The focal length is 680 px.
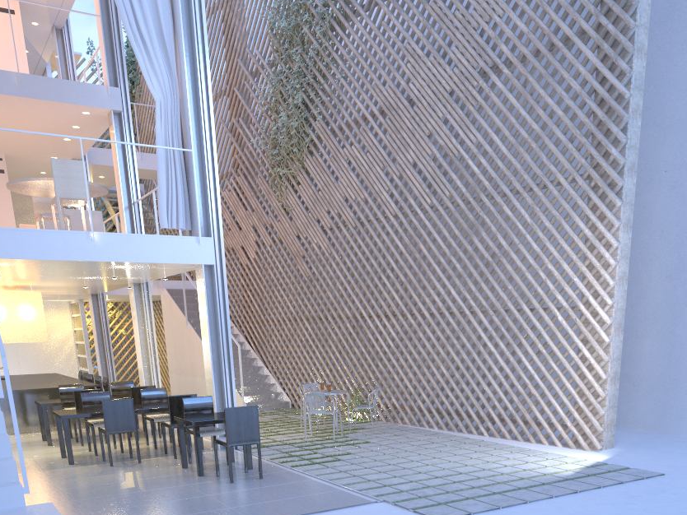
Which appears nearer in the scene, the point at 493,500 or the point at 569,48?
the point at 493,500

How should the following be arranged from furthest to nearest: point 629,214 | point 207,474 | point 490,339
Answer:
point 490,339, point 629,214, point 207,474

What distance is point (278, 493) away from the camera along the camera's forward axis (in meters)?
3.33

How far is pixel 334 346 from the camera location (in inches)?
262

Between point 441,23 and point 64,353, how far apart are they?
6.51m

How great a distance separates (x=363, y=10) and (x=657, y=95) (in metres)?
2.38

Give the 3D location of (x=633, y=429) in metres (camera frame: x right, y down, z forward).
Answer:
(2.27, 1.25, 5.17)

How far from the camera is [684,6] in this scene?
5.37 meters

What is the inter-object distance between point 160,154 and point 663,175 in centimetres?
343

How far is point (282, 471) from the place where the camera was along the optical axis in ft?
12.7

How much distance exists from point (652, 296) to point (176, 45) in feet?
11.8

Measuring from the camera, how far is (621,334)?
4456 mm

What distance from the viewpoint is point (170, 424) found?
4.50m

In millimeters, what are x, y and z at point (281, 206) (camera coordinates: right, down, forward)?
(-609, -447, 7439)

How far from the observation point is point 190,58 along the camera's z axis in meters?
4.99

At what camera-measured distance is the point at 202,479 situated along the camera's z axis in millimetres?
3735

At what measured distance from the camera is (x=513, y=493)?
3.18 metres

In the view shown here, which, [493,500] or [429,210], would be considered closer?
[493,500]

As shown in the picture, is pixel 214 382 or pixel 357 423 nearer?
pixel 214 382

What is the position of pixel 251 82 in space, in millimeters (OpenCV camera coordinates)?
(-886, -1560, 7868)

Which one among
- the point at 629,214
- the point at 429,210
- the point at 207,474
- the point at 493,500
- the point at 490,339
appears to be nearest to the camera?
the point at 493,500

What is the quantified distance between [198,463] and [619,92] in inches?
128

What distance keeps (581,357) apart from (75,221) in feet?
13.1
